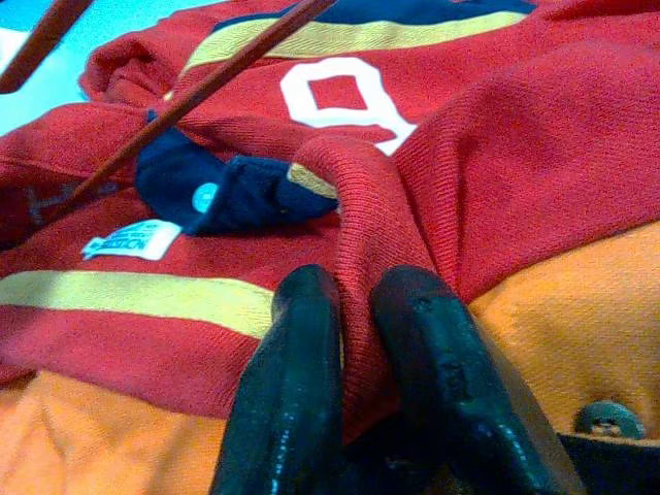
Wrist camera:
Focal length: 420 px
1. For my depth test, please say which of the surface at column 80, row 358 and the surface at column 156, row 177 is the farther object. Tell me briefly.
Farther: the surface at column 156, row 177
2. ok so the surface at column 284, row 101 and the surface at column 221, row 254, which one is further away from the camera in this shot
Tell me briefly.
The surface at column 284, row 101 is more distant.
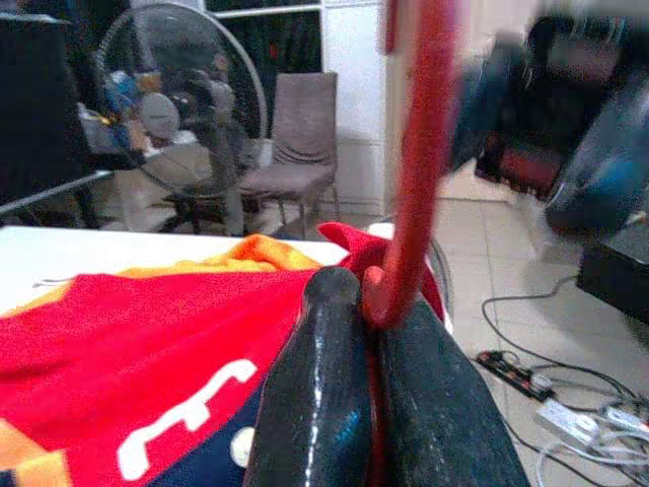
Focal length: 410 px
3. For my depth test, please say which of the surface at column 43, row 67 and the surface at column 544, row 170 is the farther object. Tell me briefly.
Farther: the surface at column 43, row 67
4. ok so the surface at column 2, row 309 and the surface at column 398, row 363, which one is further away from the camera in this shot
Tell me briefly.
The surface at column 2, row 309 is more distant.
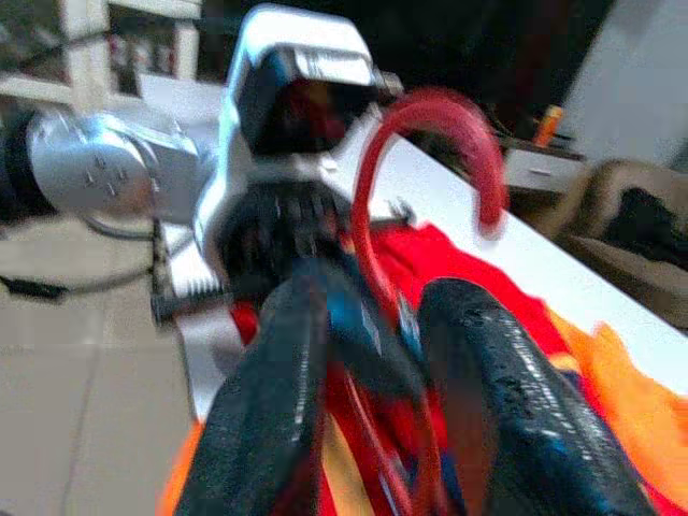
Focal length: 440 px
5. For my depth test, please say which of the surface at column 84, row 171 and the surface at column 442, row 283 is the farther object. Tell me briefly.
Farther: the surface at column 84, row 171
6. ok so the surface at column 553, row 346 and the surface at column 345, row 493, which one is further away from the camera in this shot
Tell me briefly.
The surface at column 553, row 346 is more distant.
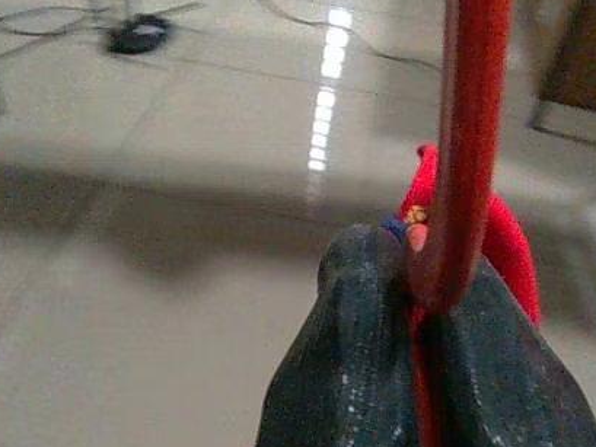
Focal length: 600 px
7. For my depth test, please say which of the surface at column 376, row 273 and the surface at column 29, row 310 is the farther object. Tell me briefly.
Farther: the surface at column 29, row 310
